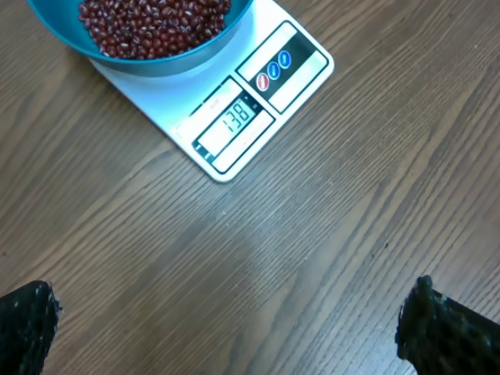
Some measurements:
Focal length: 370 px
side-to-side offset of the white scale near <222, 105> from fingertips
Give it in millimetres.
10 left

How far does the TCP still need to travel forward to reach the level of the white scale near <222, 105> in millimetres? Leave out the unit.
236

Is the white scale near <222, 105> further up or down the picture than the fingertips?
up

